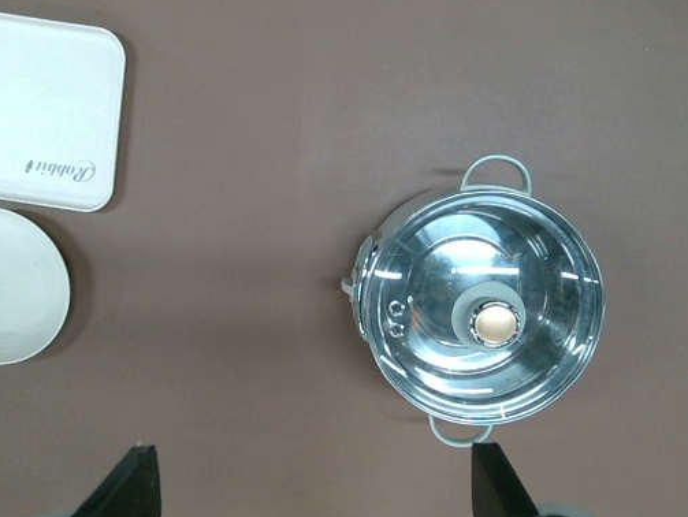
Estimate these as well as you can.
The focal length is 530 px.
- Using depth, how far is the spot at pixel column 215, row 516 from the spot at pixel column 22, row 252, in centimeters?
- About 43.1 cm.
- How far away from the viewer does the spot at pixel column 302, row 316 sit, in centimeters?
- About 68.1 cm.
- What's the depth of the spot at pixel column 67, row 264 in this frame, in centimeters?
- About 68.1 cm.
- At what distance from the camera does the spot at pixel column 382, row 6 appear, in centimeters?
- About 63.0 cm.
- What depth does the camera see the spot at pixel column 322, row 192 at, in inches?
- About 26.0 in.
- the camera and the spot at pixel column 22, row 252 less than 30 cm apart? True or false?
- False.
